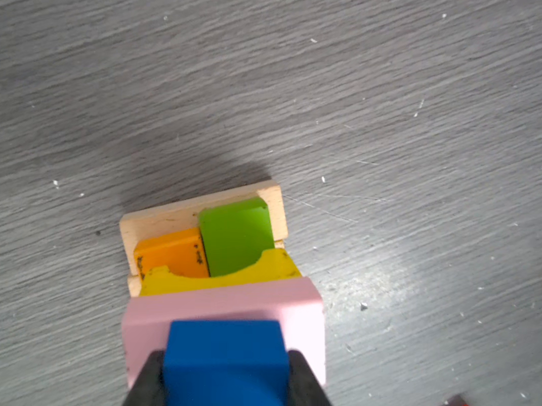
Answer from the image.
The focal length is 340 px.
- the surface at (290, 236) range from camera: 18 cm.
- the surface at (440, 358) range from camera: 22 cm.
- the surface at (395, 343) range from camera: 21 cm.
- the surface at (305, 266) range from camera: 18 cm.
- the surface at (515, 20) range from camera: 18 cm.
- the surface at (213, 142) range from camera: 16 cm.
